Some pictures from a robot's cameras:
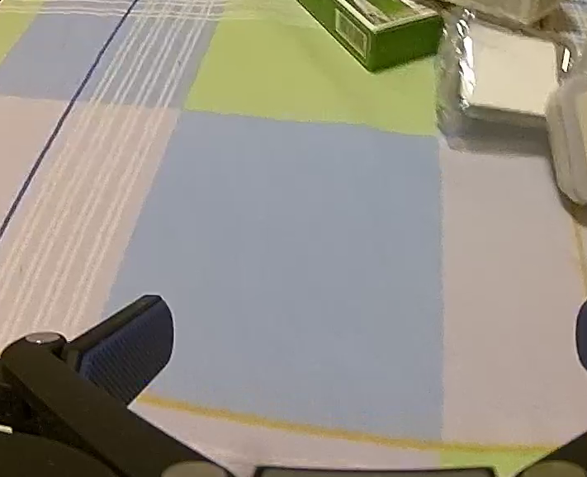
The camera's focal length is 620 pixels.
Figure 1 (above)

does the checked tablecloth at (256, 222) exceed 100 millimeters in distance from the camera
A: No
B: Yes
B
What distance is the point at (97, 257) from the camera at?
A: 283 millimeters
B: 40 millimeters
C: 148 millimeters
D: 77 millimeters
A
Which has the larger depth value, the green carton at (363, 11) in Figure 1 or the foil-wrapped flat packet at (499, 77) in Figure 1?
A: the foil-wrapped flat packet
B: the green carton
B
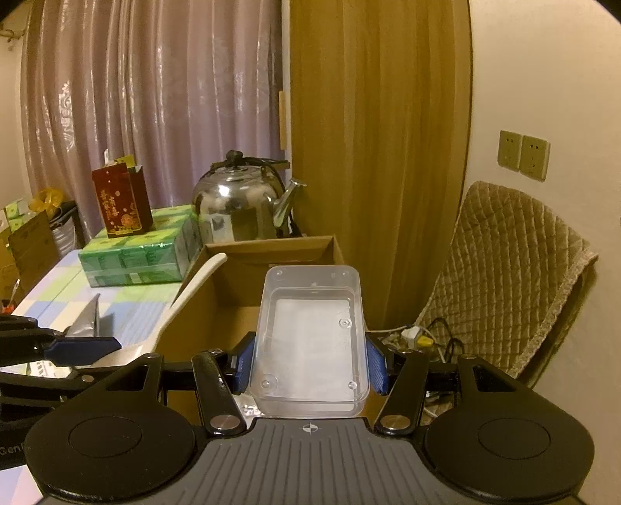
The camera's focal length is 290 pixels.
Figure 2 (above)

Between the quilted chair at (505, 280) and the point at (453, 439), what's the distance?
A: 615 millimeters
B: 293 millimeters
A
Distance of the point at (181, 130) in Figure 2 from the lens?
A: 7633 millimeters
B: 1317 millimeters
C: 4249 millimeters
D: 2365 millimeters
B
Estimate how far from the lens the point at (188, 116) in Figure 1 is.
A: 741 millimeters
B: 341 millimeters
B
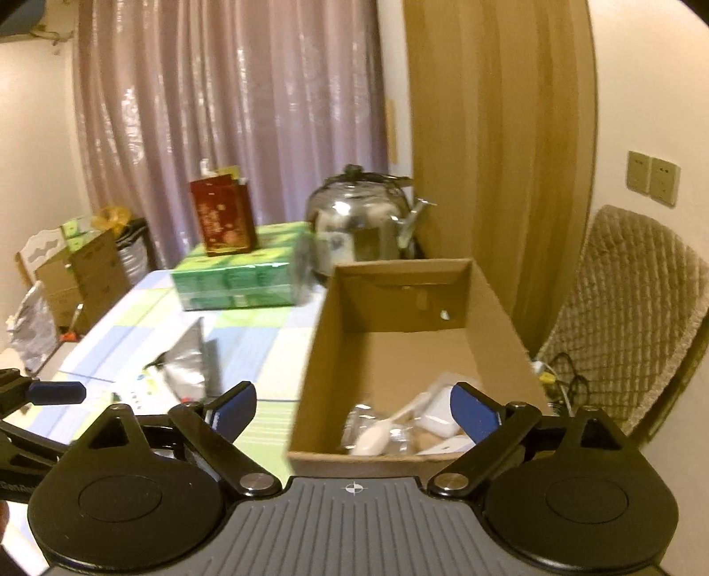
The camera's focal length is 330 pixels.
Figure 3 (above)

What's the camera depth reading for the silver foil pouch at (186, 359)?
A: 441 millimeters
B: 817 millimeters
A
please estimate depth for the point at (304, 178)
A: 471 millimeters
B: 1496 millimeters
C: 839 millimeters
B
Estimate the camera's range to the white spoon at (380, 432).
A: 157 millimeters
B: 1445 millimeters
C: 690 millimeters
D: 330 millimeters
D
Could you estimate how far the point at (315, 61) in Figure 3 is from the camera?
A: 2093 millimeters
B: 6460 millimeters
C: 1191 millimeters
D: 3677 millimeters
C
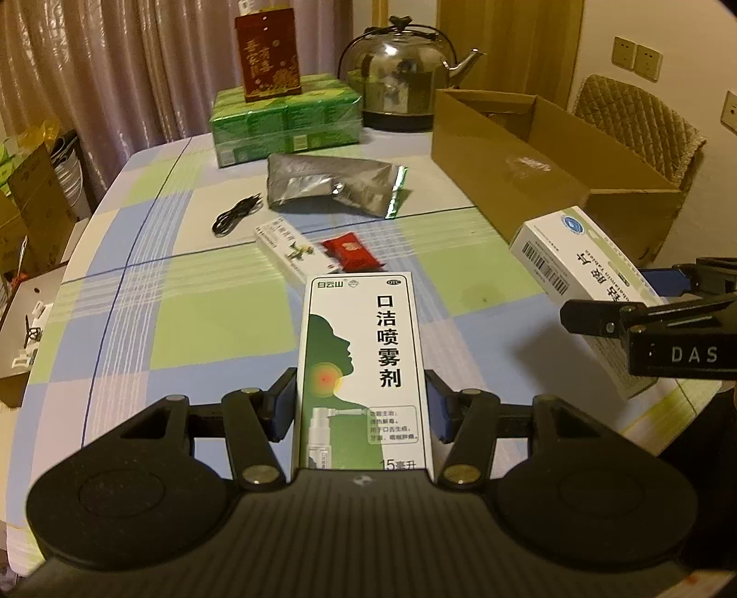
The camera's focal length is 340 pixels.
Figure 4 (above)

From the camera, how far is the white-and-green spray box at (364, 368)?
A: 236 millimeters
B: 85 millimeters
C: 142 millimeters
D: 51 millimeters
C
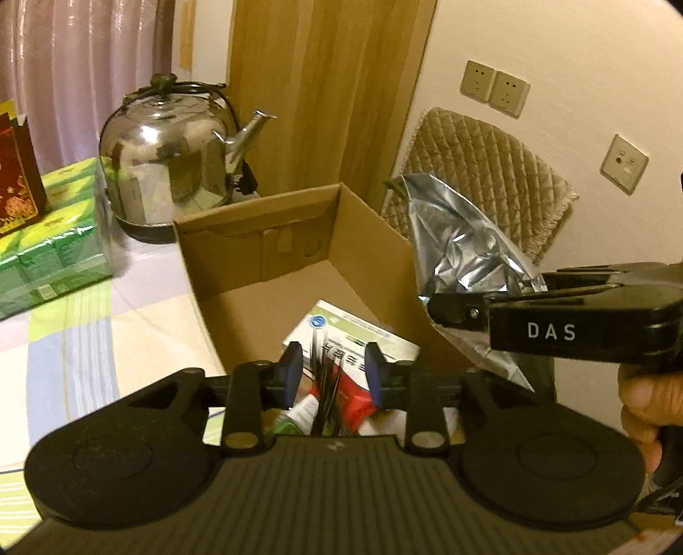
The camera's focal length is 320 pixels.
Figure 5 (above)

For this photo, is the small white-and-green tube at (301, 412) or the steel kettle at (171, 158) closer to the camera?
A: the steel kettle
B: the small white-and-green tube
B
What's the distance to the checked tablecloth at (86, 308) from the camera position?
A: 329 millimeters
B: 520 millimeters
A
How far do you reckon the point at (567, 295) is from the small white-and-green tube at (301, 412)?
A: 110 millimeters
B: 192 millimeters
B
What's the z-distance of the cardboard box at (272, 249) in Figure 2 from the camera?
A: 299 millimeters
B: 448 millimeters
B
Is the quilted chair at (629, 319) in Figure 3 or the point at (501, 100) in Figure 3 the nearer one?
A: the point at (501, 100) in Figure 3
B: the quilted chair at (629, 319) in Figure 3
B
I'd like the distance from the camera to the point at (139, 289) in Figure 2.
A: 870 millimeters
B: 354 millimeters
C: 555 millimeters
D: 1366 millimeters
C
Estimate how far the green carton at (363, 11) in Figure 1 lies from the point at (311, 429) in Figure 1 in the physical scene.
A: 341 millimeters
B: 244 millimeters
B
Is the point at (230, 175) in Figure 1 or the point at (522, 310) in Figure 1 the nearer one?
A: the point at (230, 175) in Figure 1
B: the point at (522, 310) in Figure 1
B
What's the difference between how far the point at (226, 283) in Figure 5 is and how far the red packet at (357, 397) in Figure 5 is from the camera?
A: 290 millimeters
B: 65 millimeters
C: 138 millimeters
C
